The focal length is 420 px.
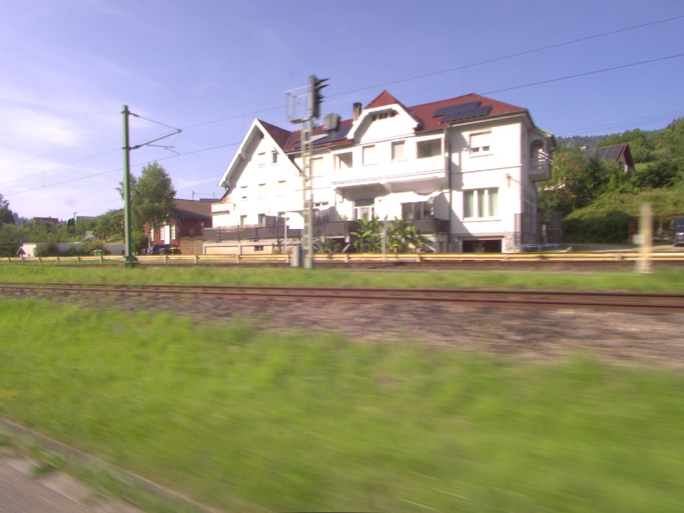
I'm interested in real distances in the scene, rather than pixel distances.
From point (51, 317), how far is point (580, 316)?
32.6 ft

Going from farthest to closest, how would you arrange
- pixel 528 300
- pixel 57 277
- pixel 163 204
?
pixel 163 204, pixel 57 277, pixel 528 300

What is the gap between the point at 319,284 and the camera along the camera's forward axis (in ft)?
36.9

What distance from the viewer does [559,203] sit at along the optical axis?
40.8 metres

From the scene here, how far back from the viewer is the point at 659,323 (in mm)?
5064

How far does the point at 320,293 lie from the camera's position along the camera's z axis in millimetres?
9649

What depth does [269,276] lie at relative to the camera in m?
13.2

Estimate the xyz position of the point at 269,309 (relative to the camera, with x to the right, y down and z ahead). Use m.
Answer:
(-1.30, 0.91, 7.47)

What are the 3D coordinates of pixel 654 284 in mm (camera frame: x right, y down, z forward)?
(6004, 532, 8264)

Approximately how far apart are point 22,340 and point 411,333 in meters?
6.13

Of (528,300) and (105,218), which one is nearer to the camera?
(528,300)

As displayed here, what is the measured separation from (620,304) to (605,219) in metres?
36.3

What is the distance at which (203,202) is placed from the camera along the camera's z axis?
61.2 meters

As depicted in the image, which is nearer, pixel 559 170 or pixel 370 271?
pixel 370 271

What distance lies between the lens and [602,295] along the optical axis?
7.16 meters

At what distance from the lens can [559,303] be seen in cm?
606

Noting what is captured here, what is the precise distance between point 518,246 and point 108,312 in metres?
21.9

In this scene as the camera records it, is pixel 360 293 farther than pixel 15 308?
No

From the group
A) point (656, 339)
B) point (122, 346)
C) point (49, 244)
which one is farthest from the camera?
point (49, 244)

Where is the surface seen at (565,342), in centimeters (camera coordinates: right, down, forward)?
(261, 97, 497)

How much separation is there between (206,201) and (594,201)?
49.3m

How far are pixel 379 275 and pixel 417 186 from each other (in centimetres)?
1983

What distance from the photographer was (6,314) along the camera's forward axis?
378 inches
